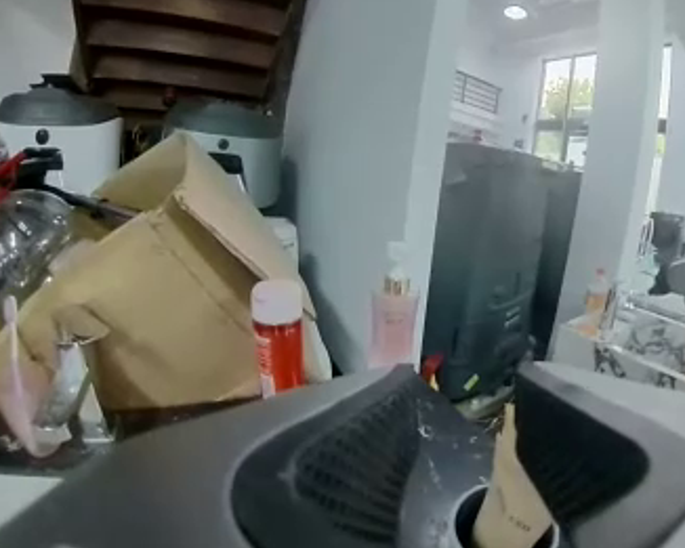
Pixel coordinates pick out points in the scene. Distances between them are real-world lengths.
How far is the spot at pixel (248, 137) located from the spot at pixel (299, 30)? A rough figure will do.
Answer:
1.5 m.
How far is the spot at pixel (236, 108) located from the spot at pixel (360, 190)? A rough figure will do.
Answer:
0.7 m.
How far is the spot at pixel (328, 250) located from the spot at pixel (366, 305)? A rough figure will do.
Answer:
0.4 m.
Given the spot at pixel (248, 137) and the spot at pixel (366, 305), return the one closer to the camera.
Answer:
The spot at pixel (366, 305).
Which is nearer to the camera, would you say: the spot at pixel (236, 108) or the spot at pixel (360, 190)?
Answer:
The spot at pixel (360, 190).
